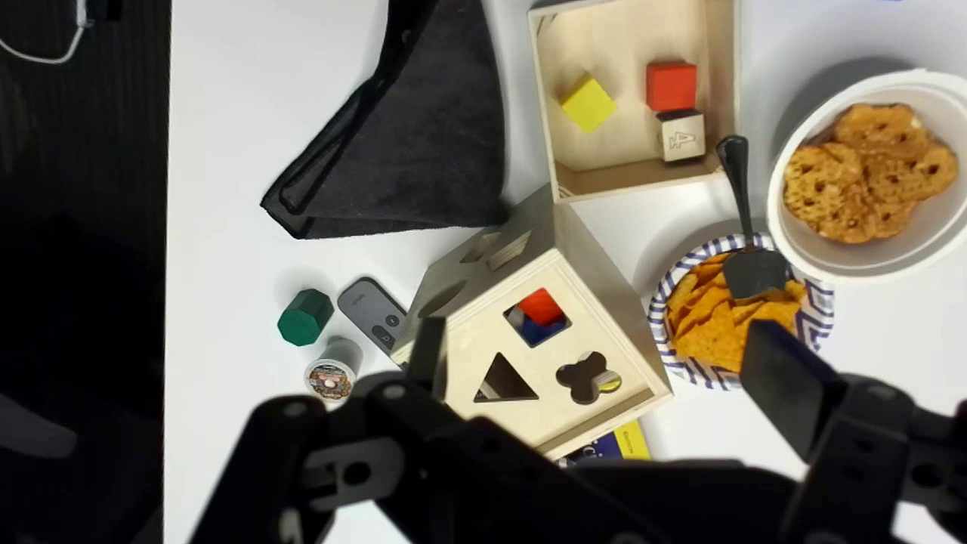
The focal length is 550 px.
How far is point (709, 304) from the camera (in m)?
0.476
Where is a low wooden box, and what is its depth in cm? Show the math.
Location: (599, 38)
Opposite edges: (541, 104), (738, 78)
Apparent span = √((738 - 541)² + (104 - 78)²) = 199 px
Physical span ≈ 14.0 cm
Distance = focal length × physical span / apparent span = 550 × 14.0 / 199 = 38.7 cm
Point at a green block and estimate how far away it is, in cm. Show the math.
Location: (304, 319)
Opposite edges: (288, 342), (321, 293)
Apparent span = √((321 - 288)² + (342 - 293)²) = 59 px
Physical span ≈ 5.3 cm
Distance = focal length × physical span / apparent span = 550 × 5.3 / 59 = 49.4 cm
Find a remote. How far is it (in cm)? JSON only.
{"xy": [371, 308], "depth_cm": 52.3}
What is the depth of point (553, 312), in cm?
40.0
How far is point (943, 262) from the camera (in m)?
0.462
